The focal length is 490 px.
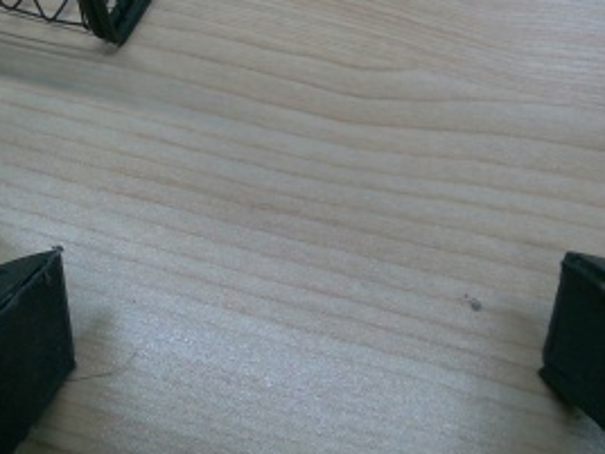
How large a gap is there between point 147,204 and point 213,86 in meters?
0.038

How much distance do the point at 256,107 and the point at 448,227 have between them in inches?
2.16

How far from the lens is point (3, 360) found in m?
0.061

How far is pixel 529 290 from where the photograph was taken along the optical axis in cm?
10.5

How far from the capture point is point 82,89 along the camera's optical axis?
124 millimetres

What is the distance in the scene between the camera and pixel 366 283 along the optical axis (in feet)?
0.340

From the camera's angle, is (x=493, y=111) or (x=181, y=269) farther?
(x=493, y=111)

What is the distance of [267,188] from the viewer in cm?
11.3

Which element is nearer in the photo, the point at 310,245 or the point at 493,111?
the point at 310,245

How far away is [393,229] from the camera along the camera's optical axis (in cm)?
11.0

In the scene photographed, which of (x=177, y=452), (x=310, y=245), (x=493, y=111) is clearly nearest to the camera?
(x=177, y=452)

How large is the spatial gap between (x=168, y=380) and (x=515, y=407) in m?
0.066

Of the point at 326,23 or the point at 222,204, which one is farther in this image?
the point at 326,23

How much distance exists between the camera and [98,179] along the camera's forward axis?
0.112 meters

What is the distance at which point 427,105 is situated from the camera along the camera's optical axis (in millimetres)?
127

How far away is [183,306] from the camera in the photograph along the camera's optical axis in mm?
99

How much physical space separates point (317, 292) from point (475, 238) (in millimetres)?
37

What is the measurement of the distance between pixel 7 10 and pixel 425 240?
13.3 cm

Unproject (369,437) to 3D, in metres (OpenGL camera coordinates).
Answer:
(0.012, -0.038, -0.090)

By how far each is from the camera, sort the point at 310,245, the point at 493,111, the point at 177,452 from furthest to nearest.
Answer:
the point at 493,111 > the point at 310,245 > the point at 177,452

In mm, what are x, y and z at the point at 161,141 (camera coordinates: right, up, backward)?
(-34, 21, -118)

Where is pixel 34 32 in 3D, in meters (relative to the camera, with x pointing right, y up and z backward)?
(-0.075, 0.055, -0.133)

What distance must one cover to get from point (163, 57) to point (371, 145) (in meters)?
0.061
